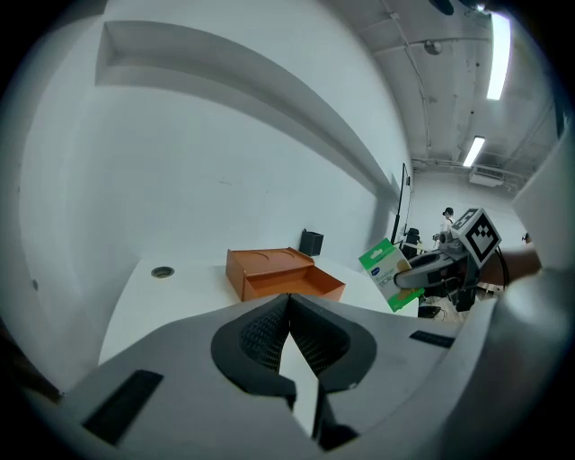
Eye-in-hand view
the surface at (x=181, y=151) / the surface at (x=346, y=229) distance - 46.5 inches
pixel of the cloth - Not in view
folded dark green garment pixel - No folded dark green garment visible
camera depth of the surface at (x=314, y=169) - 28.5 inches
